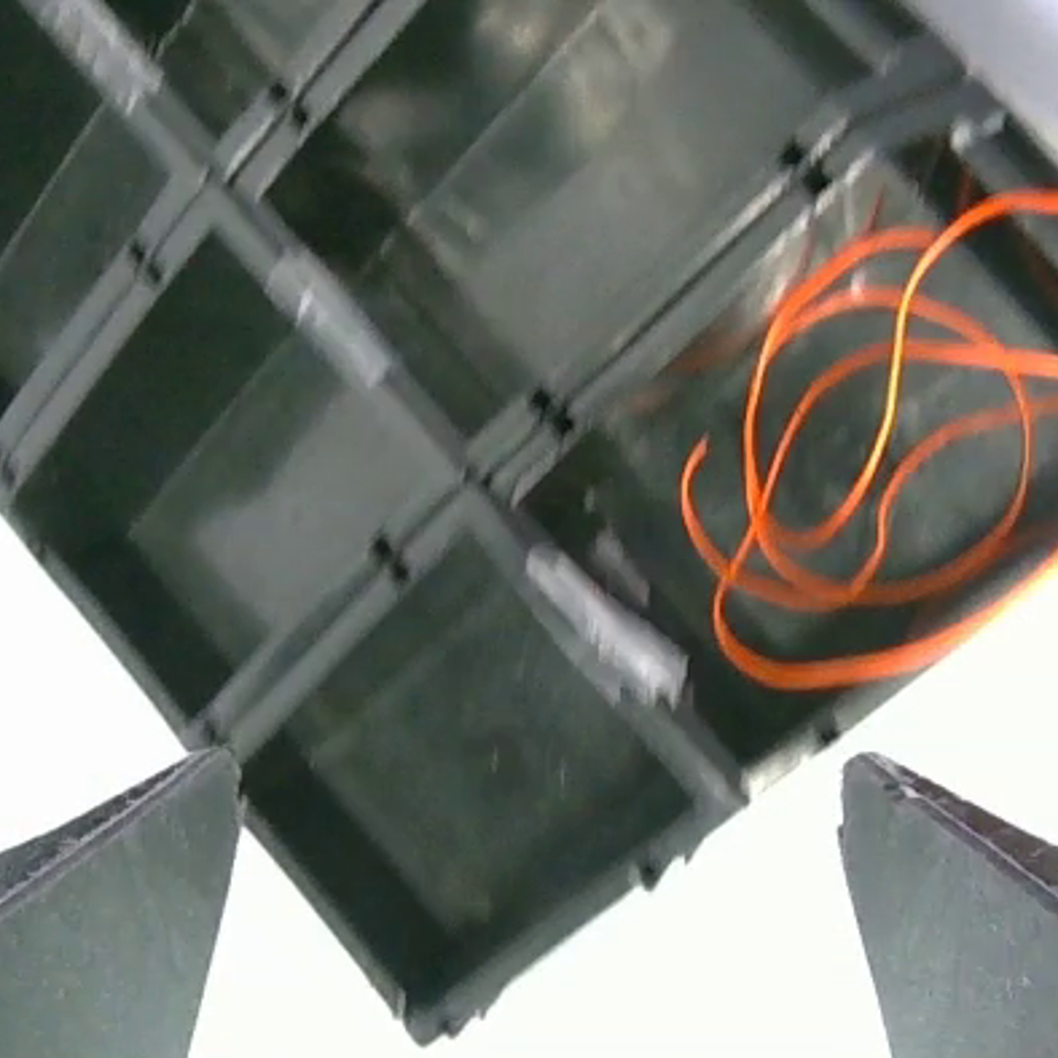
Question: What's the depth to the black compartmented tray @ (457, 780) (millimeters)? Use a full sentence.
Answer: The range from the camera to the black compartmented tray @ (457, 780) is 395 millimeters.

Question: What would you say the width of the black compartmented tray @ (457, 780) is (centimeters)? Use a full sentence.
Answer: To grasp the black compartmented tray @ (457, 780), the gripper must open about 11.5 centimeters.

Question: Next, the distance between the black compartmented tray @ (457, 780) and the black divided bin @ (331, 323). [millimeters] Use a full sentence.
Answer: The estimated distance from the black divided bin @ (331, 323) to the black compartmented tray @ (457, 780) is 173 millimeters.

